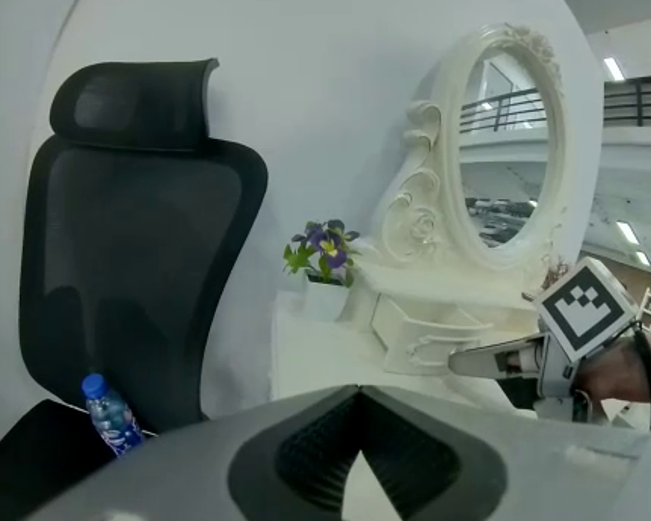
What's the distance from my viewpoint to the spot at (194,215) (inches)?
12.6 in
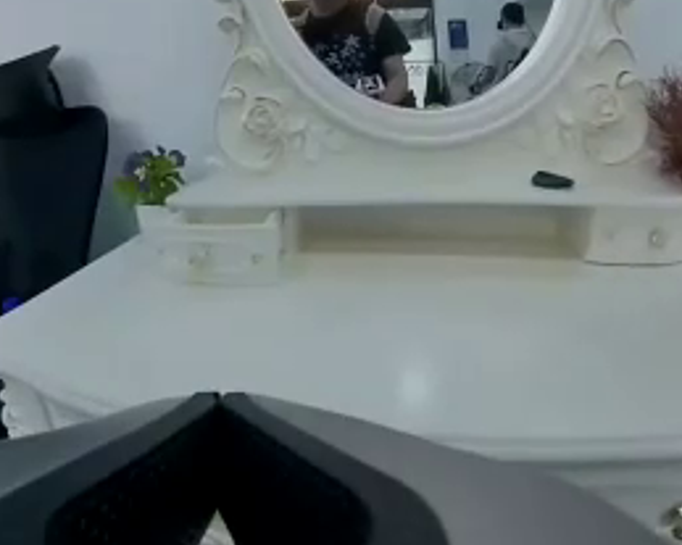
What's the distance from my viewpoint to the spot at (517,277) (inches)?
18.9 in
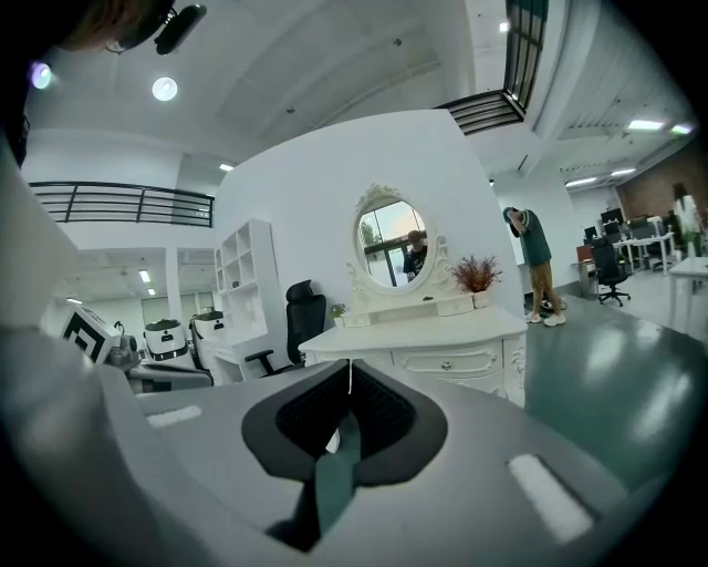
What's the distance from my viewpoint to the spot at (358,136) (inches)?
41.5 in
